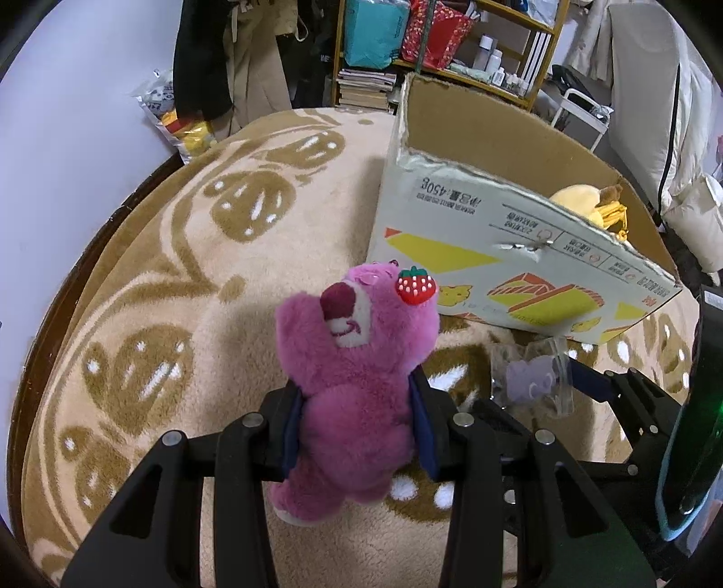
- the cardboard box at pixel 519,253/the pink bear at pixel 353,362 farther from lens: the cardboard box
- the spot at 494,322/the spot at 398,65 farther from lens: the spot at 398,65
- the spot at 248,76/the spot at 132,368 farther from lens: the spot at 248,76
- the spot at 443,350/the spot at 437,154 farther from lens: the spot at 437,154
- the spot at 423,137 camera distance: 20.6 centimetres
